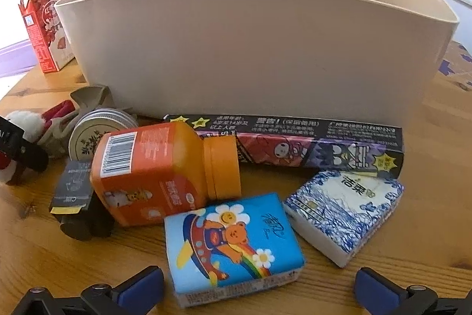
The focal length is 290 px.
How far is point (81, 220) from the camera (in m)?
0.133
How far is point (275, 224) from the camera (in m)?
0.136
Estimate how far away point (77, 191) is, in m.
0.136
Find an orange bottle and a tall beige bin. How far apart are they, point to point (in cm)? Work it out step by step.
Orange bottle: at (151, 173), depth ≈ 12.3 cm
Tall beige bin: at (315, 36), depth ≈ 11.7 cm
Gap in the image plane ≈ 9.6 cm
Depth gap = 12.3 - 11.7 = 0.6 cm
Total distance = √(gap in the image plane² + depth gap²) = √(9.6² + 0.6²) = 9.6 cm
